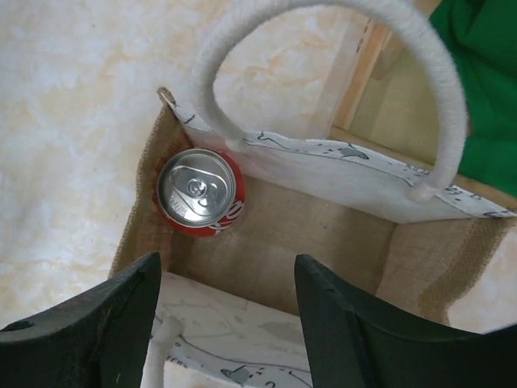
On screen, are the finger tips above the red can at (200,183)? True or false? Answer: False.
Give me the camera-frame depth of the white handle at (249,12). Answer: 10.3 cm.
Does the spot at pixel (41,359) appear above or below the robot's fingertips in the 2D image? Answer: Below.
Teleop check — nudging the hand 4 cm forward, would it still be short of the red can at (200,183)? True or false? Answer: True.
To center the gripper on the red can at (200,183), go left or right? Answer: Left.
